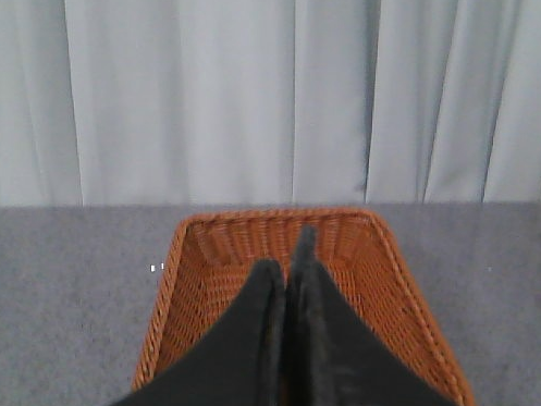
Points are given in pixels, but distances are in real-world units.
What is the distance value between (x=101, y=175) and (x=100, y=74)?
153mm

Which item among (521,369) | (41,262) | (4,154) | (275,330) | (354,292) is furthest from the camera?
(4,154)

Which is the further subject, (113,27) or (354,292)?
(113,27)

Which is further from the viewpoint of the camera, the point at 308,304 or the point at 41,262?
the point at 41,262

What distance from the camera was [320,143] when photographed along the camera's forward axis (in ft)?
2.575

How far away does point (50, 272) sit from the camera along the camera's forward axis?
66.5 cm

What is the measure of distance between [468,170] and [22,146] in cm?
66.9

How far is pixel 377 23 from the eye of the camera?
0.721 meters

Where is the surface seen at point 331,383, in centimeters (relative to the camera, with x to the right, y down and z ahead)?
(0.8, 2.4, 7.1)

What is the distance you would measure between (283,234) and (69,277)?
260mm

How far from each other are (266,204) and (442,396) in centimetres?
76.7

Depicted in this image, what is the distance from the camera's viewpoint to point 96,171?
80.1cm

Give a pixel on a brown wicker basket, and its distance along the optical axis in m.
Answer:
(179,300), 0.528 m

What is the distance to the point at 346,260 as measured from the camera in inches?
25.61

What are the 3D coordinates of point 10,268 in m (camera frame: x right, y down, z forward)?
(-0.315, 0.079, 0.673)

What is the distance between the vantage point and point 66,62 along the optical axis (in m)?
0.724

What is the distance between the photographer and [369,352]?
8.1 cm

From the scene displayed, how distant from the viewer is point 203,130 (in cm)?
77.9
